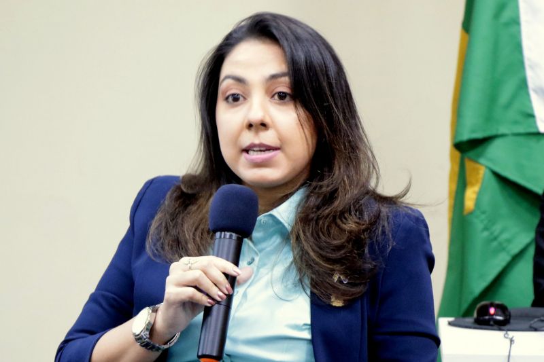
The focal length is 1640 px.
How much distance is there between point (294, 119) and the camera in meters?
3.49

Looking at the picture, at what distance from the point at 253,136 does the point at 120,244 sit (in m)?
0.62

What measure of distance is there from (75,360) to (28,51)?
3.21 m

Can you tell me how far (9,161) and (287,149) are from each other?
3094mm

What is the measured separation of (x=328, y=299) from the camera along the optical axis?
3.29m

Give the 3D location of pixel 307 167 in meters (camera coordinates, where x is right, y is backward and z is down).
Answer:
(0.08, -3.75, -0.03)

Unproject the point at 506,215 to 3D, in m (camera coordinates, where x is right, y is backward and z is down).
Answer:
(0.81, -5.71, 0.12)

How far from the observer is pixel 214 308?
251cm

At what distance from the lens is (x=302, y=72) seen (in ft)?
11.6

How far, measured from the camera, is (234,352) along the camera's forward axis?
3.25m

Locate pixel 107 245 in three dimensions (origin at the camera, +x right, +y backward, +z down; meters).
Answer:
(-0.65, -6.47, 0.25)

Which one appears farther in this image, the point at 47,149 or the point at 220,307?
the point at 47,149

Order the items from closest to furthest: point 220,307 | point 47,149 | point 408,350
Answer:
point 220,307 → point 408,350 → point 47,149

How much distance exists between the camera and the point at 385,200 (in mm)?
3750

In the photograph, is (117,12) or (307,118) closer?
(307,118)

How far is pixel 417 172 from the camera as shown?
7.00 metres

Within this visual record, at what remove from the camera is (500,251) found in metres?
5.71

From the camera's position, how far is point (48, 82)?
6.46 m

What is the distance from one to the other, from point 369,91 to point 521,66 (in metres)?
1.34

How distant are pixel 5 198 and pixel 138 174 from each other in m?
0.54

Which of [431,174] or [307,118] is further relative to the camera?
[431,174]

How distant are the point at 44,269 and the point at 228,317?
3945 millimetres

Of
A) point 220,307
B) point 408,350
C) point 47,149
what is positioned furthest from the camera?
point 47,149
